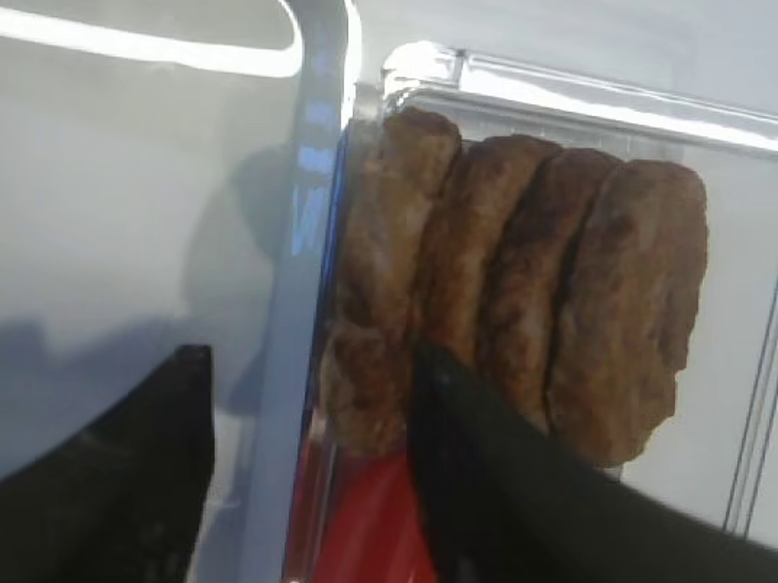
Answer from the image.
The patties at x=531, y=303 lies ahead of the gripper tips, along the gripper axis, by 0.05 metres.
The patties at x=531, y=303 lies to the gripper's right.
